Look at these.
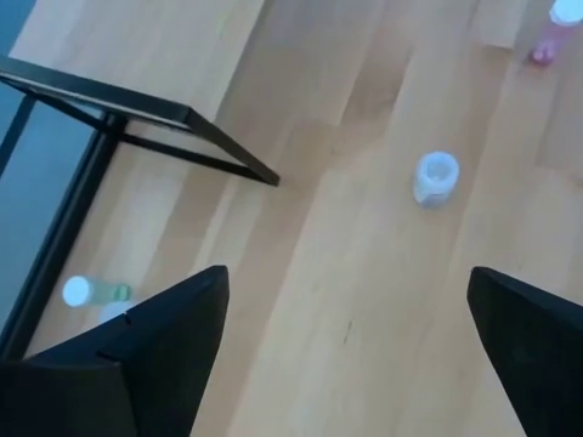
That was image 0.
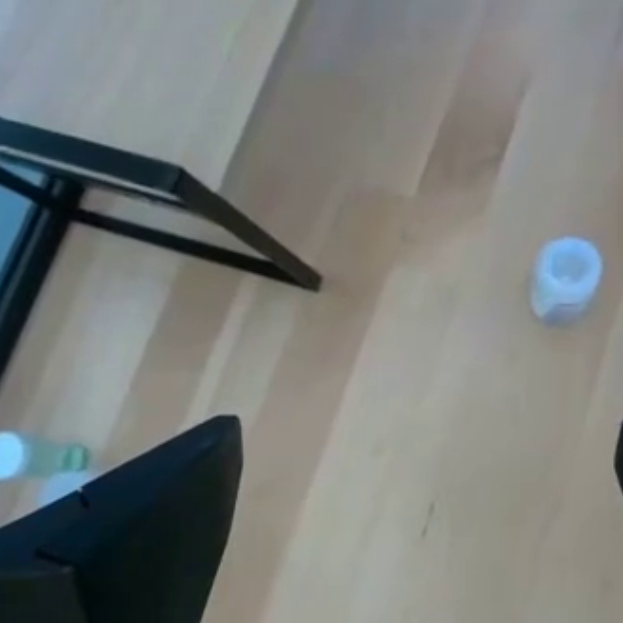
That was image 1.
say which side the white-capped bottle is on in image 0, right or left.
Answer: Right.
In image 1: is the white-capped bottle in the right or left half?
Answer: Right.
